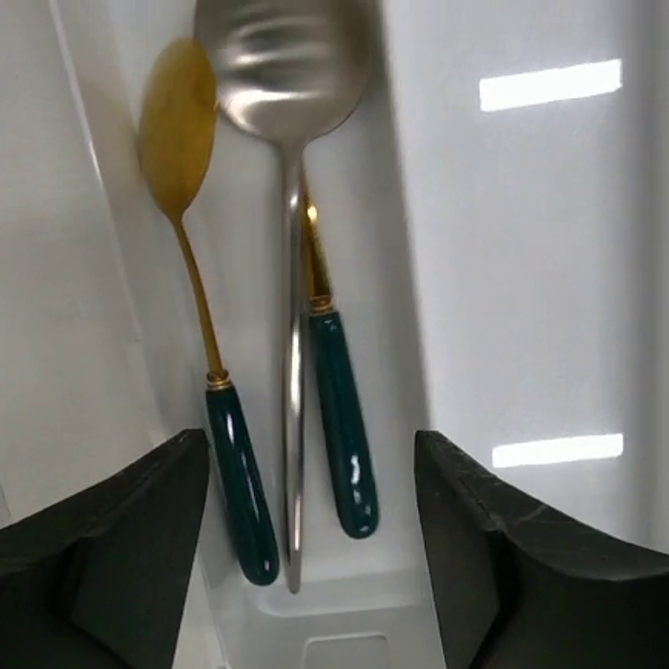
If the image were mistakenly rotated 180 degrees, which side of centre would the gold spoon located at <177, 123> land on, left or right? Right
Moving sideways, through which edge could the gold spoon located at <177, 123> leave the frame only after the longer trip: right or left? Right
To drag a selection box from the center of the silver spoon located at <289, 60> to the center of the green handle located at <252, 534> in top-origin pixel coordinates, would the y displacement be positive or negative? Positive
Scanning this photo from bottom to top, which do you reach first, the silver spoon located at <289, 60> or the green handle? The green handle
